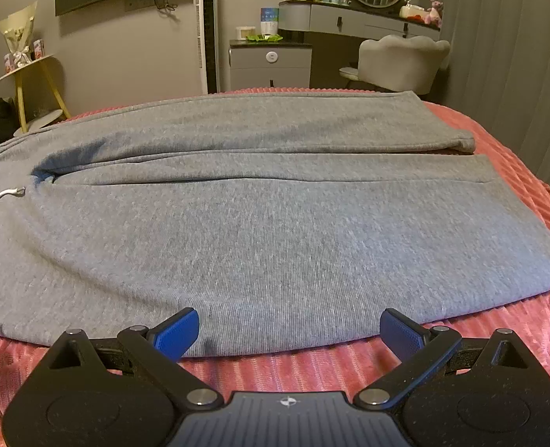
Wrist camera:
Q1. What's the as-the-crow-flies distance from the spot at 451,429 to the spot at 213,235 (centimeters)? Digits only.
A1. 21.8

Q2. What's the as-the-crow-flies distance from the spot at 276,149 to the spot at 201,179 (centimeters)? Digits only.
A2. 10.0

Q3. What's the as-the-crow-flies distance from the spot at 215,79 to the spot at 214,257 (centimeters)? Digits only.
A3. 160.6

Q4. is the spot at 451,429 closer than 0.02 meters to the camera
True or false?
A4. false

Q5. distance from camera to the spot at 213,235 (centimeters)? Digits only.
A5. 23.8

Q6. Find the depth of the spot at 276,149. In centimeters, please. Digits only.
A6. 35.0

